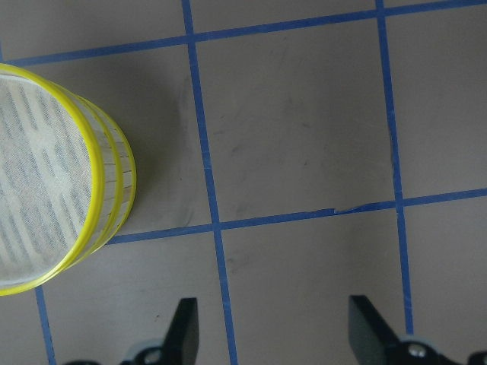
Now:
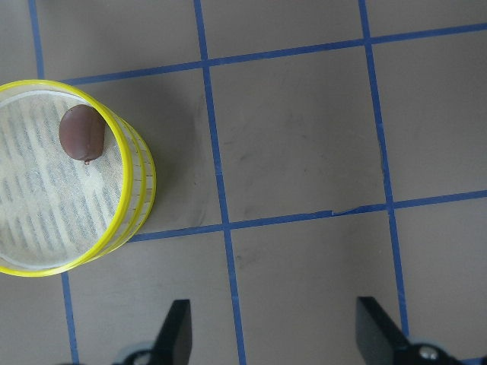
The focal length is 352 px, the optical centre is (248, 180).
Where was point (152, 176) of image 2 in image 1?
[131, 171]
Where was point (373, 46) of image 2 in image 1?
[386, 18]
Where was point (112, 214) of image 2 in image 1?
[83, 221]
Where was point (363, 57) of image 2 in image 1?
[374, 32]
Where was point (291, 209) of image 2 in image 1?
[289, 207]
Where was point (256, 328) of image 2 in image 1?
[250, 335]
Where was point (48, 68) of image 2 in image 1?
[5, 43]
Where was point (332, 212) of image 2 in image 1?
[334, 210]
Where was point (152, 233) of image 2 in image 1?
[133, 234]
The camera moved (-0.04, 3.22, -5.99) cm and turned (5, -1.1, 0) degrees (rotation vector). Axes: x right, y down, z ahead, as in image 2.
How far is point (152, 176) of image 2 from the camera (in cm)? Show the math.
Same point in image 1: (131, 171)
Lens distortion: small
Without the rotation = (131, 171) rotated by (-5, 1.1, 0) degrees = (138, 202)
Parallax in y = 202 - 176 = 26 px
Pixels from centre = 202 - 180 = 22 px
Depth = (focal length * move down - pixels from centre * move ahead) / parallax = (352 * 3.22 - 22 * (-5.99)) / 26 = (1133.44 - (-131.78)) / 26 = 1265.22 / 26 = 48.7 cm
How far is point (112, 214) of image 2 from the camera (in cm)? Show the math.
Same point in image 1: (83, 221)
Lens distortion: small
Without the rotation = (83, 221) rotated by (-5, 1.1, 0) degrees = (89, 252)
Parallax in y = 252 - 214 = 38 px
Pixels from centre = 252 - 180 = 72 px
Depth = (focal length * move down - pixels from centre * move ahead) / parallax = (352 * 3.22 - 72 * (-5.99)) / 38 = (1133.44 - (-431.28)) / 38 = 1564.72 / 38 = 41.2 cm
